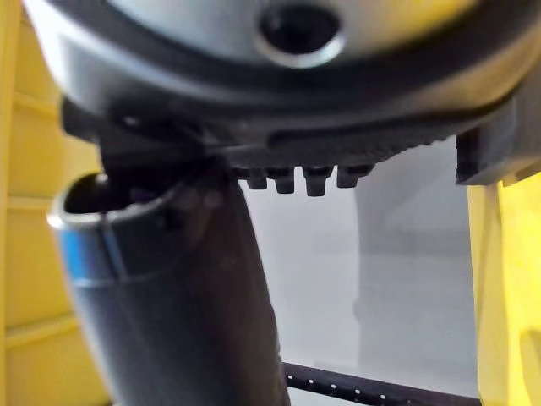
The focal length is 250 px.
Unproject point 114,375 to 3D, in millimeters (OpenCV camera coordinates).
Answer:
(-41, 43, 65)

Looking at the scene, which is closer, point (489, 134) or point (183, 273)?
point (183, 273)

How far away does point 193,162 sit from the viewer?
6.1 centimetres

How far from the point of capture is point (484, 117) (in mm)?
61

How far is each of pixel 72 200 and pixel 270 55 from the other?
5.4cm

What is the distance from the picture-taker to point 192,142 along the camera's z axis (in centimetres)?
6.0

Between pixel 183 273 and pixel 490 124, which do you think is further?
pixel 490 124

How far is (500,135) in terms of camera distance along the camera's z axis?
102mm

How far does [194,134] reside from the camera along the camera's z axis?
59 mm

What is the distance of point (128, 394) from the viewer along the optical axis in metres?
0.066

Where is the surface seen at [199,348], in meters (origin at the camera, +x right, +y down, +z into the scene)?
(-0.019, 0.036, 0.065)

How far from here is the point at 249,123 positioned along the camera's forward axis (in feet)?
0.180

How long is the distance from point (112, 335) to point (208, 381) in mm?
26

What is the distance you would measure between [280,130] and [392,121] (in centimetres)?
2.4

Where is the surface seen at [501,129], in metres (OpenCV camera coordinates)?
(0.091, -0.031, 0.102)

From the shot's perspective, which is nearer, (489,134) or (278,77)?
(278,77)

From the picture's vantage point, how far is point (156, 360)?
6.3 centimetres

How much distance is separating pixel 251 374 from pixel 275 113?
0.071 m

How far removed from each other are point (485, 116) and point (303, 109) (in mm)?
46

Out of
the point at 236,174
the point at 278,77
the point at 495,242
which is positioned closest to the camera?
the point at 278,77

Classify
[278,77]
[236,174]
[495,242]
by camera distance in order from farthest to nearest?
1. [495,242]
2. [236,174]
3. [278,77]

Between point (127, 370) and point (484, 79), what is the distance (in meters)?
0.105

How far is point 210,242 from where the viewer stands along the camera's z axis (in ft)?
0.206
